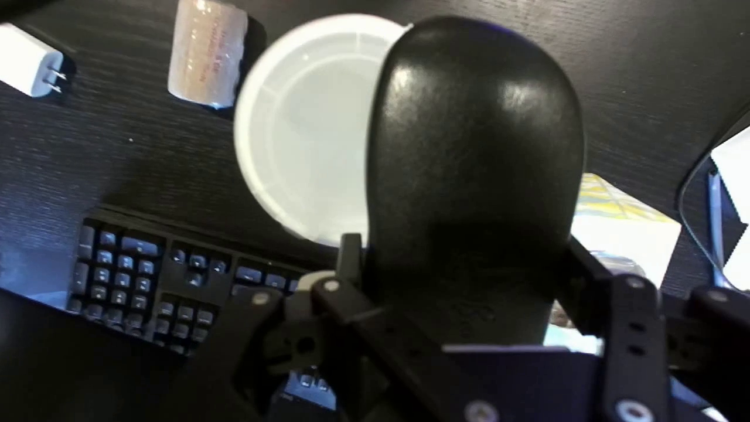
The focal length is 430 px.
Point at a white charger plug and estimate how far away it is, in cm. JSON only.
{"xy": [30, 61], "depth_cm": 34.9}
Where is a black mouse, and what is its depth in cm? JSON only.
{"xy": [474, 135], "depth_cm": 12.8}
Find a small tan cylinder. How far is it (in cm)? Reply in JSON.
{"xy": [208, 53], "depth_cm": 33.2}
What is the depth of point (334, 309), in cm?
10.9
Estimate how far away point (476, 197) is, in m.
0.13
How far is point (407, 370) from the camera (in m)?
0.08
